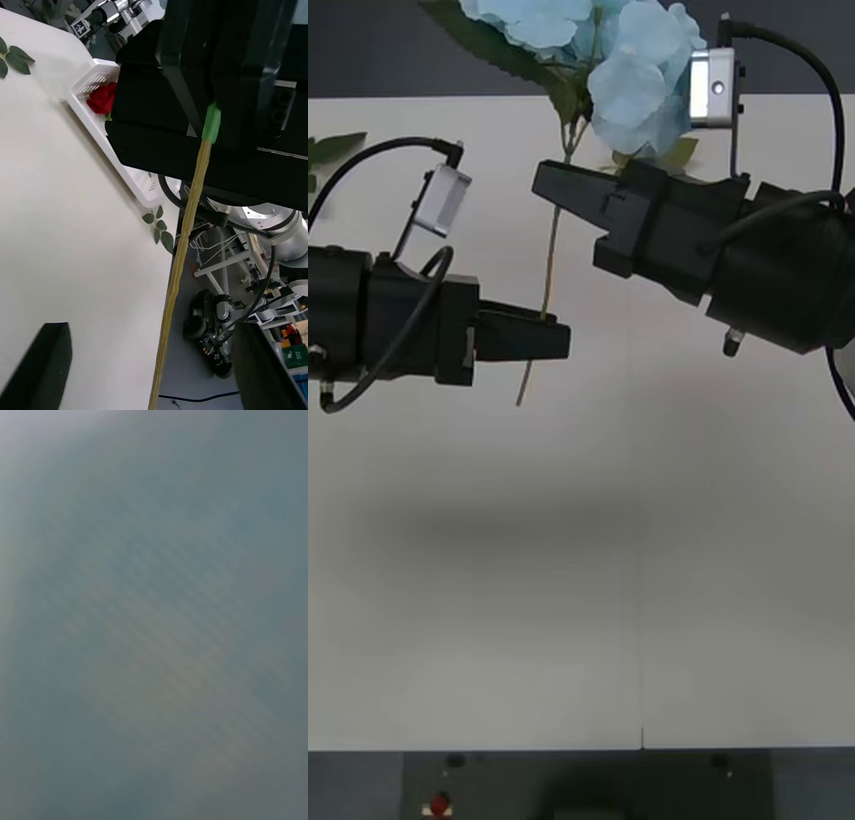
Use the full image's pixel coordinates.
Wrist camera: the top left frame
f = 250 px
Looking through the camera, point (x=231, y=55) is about 0.050 m away.
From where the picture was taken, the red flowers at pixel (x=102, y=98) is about 0.665 m away.
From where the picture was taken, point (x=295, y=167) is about 0.097 m away.
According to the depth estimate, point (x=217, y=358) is 2.136 m from the camera.
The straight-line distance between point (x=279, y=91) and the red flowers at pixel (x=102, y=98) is 0.654 m.
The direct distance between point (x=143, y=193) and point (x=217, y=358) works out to 2.097 m.
